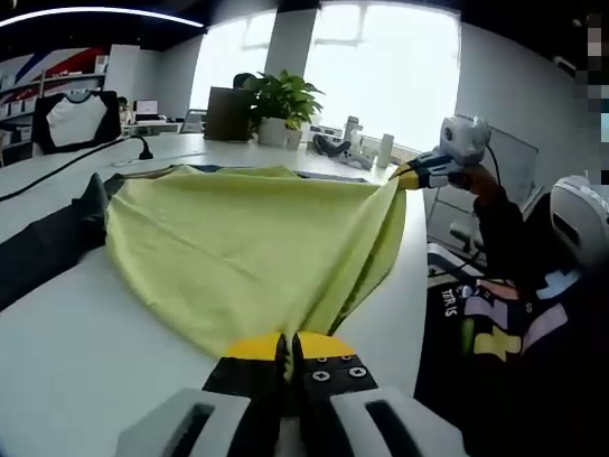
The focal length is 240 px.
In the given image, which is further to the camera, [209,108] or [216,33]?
[216,33]

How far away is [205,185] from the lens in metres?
0.264

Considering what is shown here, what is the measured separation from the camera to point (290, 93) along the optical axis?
87.9 centimetres

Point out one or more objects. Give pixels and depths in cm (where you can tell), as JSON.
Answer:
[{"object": "white table", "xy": [59, 376]}, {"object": "potted plant", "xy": [281, 105], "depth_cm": 89.9}]

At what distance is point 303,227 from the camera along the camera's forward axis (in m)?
0.240

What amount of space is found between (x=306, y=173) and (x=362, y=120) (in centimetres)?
213.3

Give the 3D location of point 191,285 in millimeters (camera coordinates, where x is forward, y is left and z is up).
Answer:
(138, 73, -37)

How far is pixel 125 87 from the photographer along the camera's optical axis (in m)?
3.043

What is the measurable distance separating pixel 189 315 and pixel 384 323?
12.7 centimetres

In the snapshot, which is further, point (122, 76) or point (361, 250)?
point (122, 76)

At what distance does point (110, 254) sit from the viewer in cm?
14.2

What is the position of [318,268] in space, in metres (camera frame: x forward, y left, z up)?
(0.182, -0.011, -0.031)

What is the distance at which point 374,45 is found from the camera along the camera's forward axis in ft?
6.320

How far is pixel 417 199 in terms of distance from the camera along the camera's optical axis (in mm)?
561

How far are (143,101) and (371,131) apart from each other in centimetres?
302.9

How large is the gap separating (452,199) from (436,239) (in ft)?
1.417

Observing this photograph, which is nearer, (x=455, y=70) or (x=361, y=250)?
(x=361, y=250)

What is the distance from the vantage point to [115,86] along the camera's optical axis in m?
2.830
